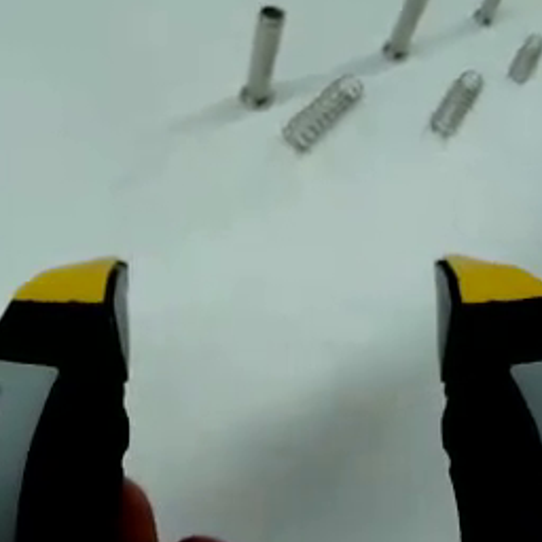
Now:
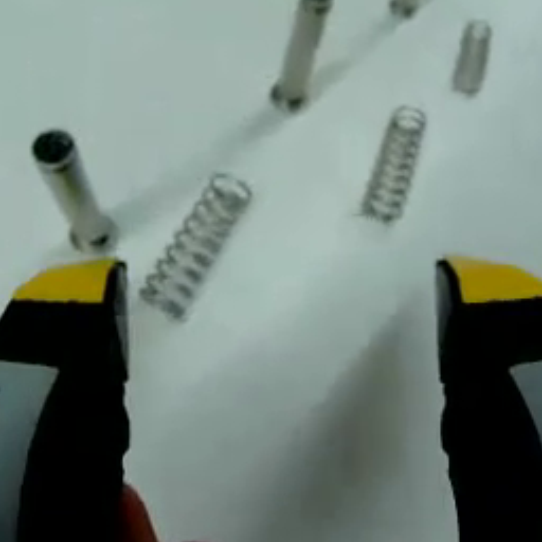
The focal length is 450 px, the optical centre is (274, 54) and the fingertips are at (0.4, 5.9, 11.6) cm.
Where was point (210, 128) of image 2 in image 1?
[331, 58]
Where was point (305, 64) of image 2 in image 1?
[411, 26]
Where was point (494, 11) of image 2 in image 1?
out of view
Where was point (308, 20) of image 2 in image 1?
out of view
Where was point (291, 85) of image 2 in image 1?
[397, 43]
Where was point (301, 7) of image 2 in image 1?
out of view
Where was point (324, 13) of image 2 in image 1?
out of view
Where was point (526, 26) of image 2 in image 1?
out of view
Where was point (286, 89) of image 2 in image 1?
[394, 45]
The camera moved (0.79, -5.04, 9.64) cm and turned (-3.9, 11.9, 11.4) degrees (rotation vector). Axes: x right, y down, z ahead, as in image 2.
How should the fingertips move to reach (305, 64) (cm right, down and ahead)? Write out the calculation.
Same point in image 1: (411, 26)
Lens distortion: small
With the camera's turn undone = (411, 26) rotated by (3.9, -11.9, -11.4) degrees = (304, -20)
Parallax in y = -20 - 64 = -84 px
Pixels from centre = -20 - 54 = -74 px
Depth = (focal length · move down - pixels from centre · move ahead) / parallax = (450 · (-5.04) - (-74) · 9.64) / (-84) = (-2268 - (-713.36)) / (-84) = -1554.64 / (-84) = 18.5 cm
Right of the camera = (x - centre x) · depth / focal length = (305 - 274) · 18.5 / 450 = 1.3 cm
Down from the camera = (y - centre y) · depth / focal length = (64 - 54) · 18.5 / 450 = 0.4 cm
From the fingertips = (right, down, depth) - fingertips = (1.3, 0.4, 18.5) - (0.4, 5.9, 11.6) = (0.9, -5.5, 6.9) cm
Between the fingers? no
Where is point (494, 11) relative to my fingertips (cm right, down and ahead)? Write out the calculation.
Same point in image 1: out of view, so can't triangulate
Estimated depth ≈ 28.2 cm
Right of the camera ≈ 15.1 cm
Down from the camera ≈ -3.0 cm
From the fingertips = (right, down, depth) - fingertips = (15.1, -3.0, 28.2) - (0.4, 5.9, 11.6) = (14.7, -8.9, 16.6) cm
Between the fingers? no
